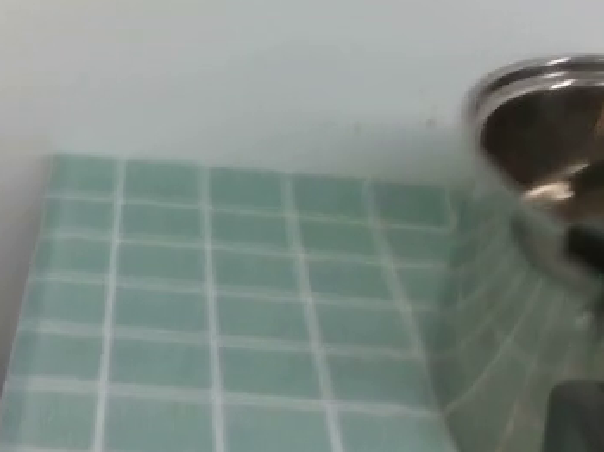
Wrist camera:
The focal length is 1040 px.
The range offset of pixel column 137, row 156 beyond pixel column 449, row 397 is 171 mm.
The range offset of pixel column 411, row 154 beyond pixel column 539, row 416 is 248 mm.
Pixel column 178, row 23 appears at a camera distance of 591 mm.
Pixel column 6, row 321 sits 679 mm from the camera.
